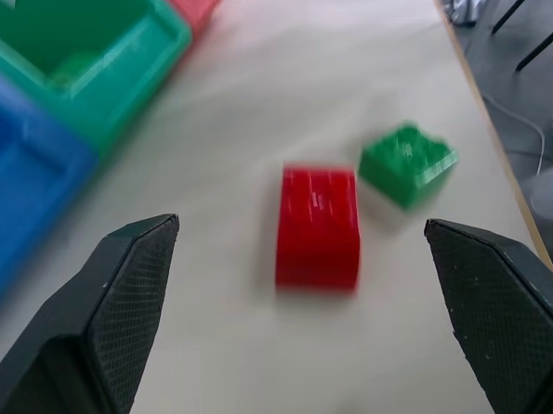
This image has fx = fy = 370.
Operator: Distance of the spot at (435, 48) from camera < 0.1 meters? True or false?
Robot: false
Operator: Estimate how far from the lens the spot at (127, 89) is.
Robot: 19.0 centimeters
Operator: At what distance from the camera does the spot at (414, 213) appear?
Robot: 17.4 centimeters
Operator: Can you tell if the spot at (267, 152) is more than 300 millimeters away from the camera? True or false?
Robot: false
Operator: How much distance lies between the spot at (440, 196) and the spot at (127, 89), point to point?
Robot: 16.8 centimeters
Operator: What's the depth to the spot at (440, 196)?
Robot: 17.9 centimeters
